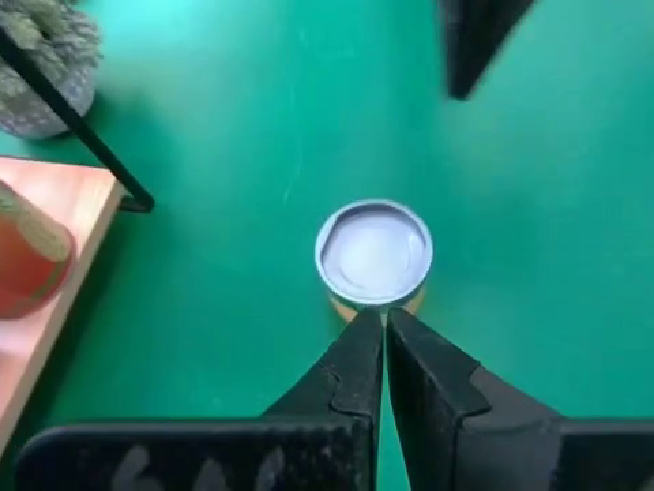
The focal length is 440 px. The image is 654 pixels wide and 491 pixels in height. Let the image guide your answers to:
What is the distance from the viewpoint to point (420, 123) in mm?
346

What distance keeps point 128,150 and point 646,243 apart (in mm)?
391

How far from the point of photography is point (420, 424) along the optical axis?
7.3 centimetres

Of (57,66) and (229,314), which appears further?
(57,66)

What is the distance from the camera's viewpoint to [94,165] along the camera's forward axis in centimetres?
36.6

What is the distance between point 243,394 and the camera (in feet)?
0.871

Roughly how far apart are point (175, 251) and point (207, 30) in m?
0.248

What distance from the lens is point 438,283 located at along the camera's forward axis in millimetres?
284

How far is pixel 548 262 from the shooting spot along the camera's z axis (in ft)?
0.920

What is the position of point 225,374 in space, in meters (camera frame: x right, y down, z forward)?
(-0.062, 0.079, 0.272)

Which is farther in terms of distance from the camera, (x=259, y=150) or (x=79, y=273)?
(x=259, y=150)

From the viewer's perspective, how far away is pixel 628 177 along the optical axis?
0.301 metres

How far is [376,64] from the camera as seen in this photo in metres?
0.382

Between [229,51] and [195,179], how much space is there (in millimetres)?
150

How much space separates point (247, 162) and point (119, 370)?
0.173 metres

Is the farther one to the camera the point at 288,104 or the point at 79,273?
the point at 288,104

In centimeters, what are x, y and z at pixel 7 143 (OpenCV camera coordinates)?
(-27.6, -8.8, 38.9)

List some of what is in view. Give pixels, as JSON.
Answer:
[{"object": "can", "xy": [372, 253]}]
